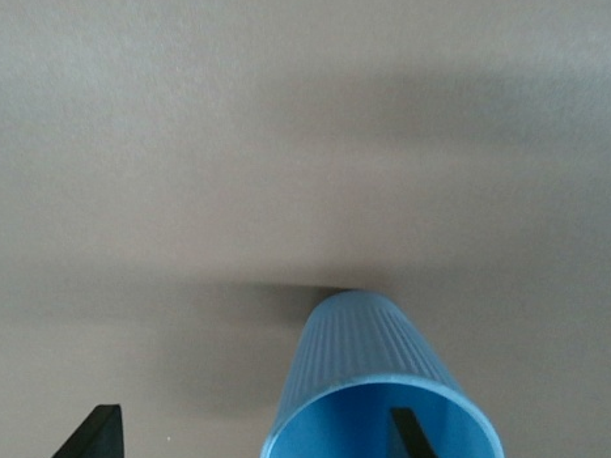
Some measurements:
| estimated depth of the spot at pixel 141,221 | 24.9 centimetres |
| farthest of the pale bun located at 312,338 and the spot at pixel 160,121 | not in frame |
| Distance (the spot at pixel 267,37, the cup located at 366,350) | 14.4 centimetres |
| depth to the spot at pixel 241,110 | 23.6 centimetres |
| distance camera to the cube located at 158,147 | not in frame |
